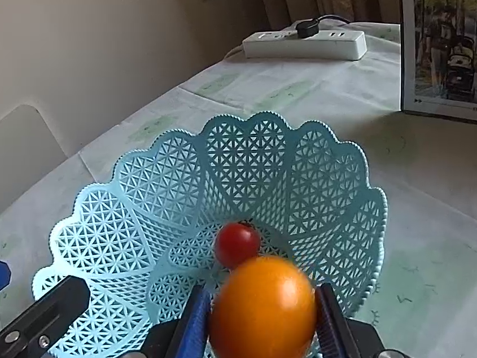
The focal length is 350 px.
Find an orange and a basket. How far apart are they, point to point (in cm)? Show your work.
Orange: pixel (262, 318), depth ≈ 9.6 cm
Basket: pixel (130, 194), depth ≈ 25.9 cm
Gap in the image plane ≈ 11.2 cm
Depth gap = 25.9 - 9.6 = 16.3 cm
Total distance = √(gap in the image plane² + depth gap²) = √(11.2² + 16.3²) = 19.8 cm
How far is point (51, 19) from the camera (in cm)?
53.0
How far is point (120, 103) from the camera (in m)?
0.713
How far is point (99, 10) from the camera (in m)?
0.588
